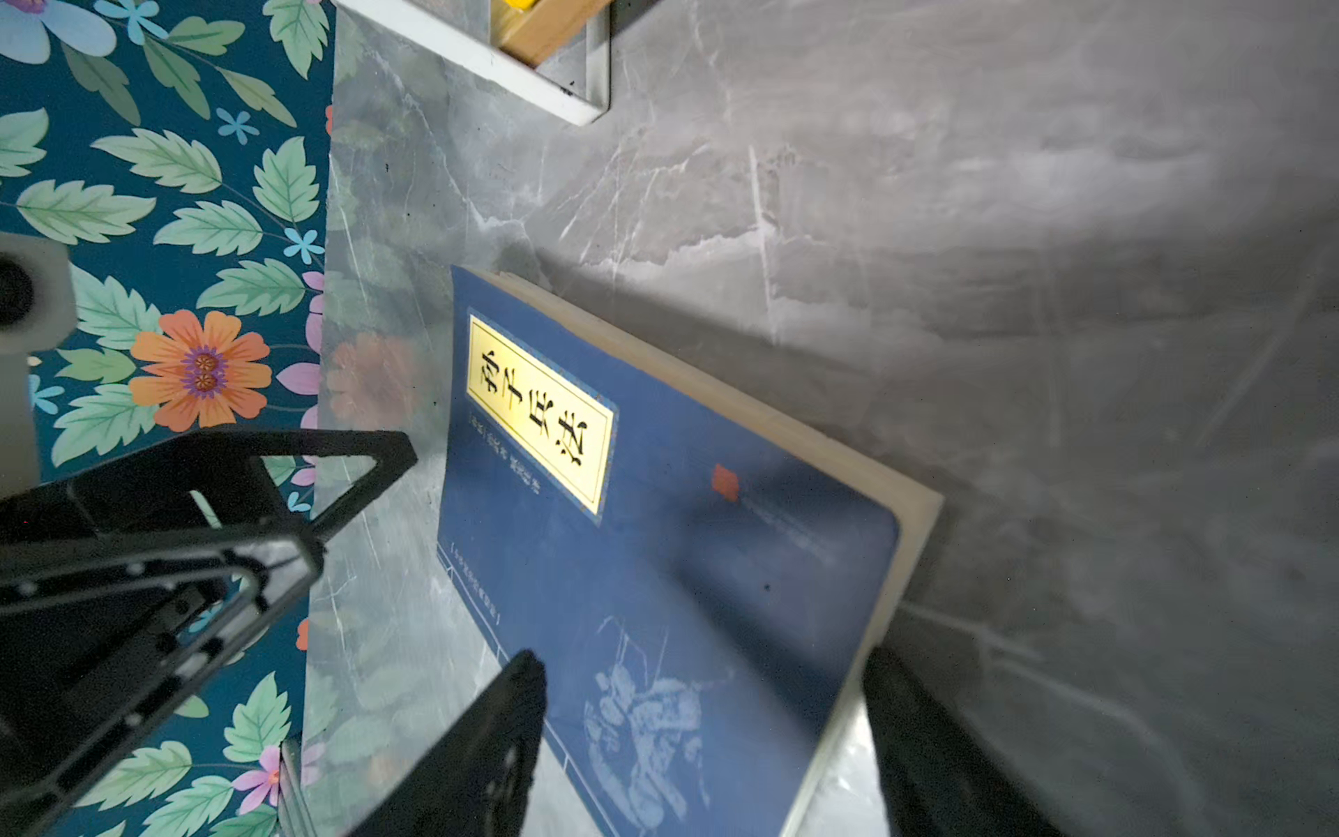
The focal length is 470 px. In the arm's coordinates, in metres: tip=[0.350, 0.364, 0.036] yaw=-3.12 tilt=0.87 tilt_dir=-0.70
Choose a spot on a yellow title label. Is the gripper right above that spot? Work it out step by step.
Yellow title label: pixel (555, 420)
Where the gripper would land: (731, 650)
Offset right in the picture ≈ -0.063 m
Offset up in the picture ≈ 0.049 m
Picture right, in the arm's axes = (cos(yaw), sin(yaw)) = (cos(-3.12), sin(-3.12)) = (-1.000, -0.022)
Picture up, in the arm's axes = (-sin(yaw), cos(yaw)) = (0.022, -1.000)
Move = offset right × picture right + offset up × picture up = -0.063 × (-1.000, -0.022) + 0.049 × (0.022, -1.000) = (0.064, -0.048) m
Target = tip + move = (0.350, 0.364) + (0.064, -0.048) = (0.414, 0.316) m
Length of the move = √(0.064² + (-0.048)²) = 0.080 m
Lined up (within 0.02 m)? 0.080 ≥ 0.02, so no
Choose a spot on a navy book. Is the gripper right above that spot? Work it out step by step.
Navy book: pixel (671, 542)
Where the gripper would land: (731, 650)
Offset right in the picture ≈ -0.016 m
Offset up in the picture ≈ 0.020 m
Picture right, in the arm's axes = (cos(yaw), sin(yaw)) = (cos(-3.12), sin(-3.12)) = (-1.000, -0.022)
Picture up, in the arm's axes = (-sin(yaw), cos(yaw)) = (0.022, -1.000)
Move = offset right × picture right + offset up × picture up = -0.016 × (-1.000, -0.022) + 0.020 × (0.022, -1.000) = (0.016, -0.020) m
Target = tip + move = (0.350, 0.364) + (0.016, -0.020) = (0.366, 0.344) m
Length of the move = √(0.016² + (-0.020)²) = 0.026 m
Lined up (within 0.02 m)? 0.026 ≥ 0.02, so no
